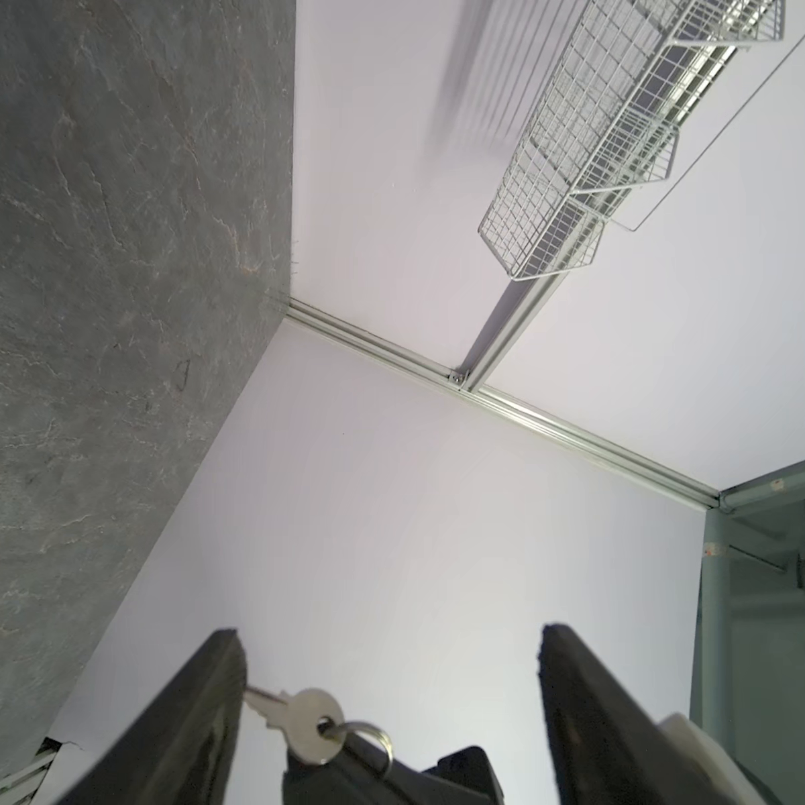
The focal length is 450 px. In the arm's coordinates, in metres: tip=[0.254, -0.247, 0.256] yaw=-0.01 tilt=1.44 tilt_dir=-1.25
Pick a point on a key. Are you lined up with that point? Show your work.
Key: at (296, 714)
Where the gripper would land if lowered vertically: left of the picture
Offset right in the picture ≈ -0.035 m (as if seen from straight overhead; perspective puts the point's pixel right of the landing spot)
Offset up in the picture ≈ -0.020 m
Picture right, in the arm's axes = (cos(yaw), sin(yaw)) = (cos(-0.01), sin(-0.01)) = (1.000, -0.010)
Picture up, in the arm's axes = (-sin(yaw), cos(yaw)) = (0.010, 1.000)
Move = offset right × picture right + offset up × picture up = -0.035 × (1.000, -0.010) + (-0.020) × (0.010, 1.000) = (-0.035, -0.020) m
New position = tip + move = (0.254, -0.247) + (-0.035, -0.020) = (0.219, -0.267) m
Distance to move = √((-0.035)² + (-0.020)²) = 0.040 m
Lined up (within 0.02 m)? 0.040 ≥ 0.02, so no
